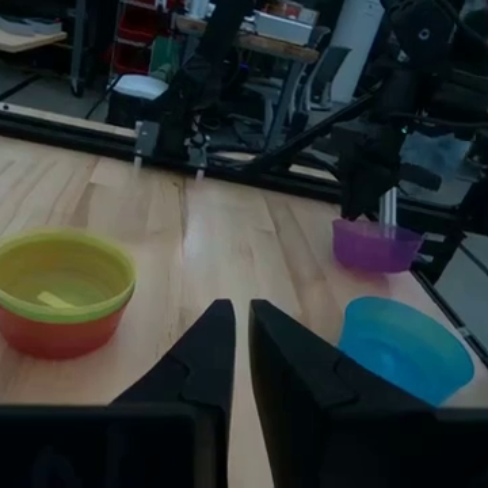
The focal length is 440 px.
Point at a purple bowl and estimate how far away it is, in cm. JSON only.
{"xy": [374, 248], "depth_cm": 57.5}
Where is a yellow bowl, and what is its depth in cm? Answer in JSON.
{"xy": [58, 273], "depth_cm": 39.1}
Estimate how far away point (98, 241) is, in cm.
38.8
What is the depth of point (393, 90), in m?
0.549
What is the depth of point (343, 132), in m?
0.571
